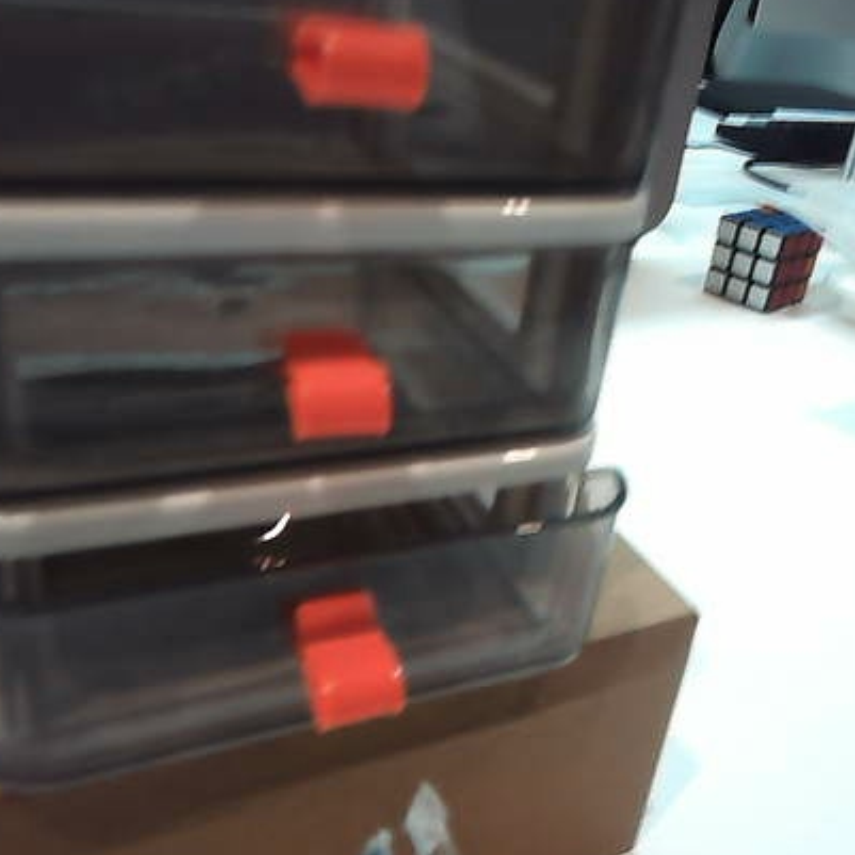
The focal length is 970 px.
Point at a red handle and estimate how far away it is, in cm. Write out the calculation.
Location: (352, 666)
Edges: (332, 592), (364, 719)
Apparent span = sqrt((364 - 332)^2 + (719 - 592)^2) = 131 px
True span ≈ 2.6 cm
Distance = focal length * true span / apparent span = 970 * 2.6 / 131 = 19.3 cm
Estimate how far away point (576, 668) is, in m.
0.24
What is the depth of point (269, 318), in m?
0.17
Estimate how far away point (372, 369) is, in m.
0.18
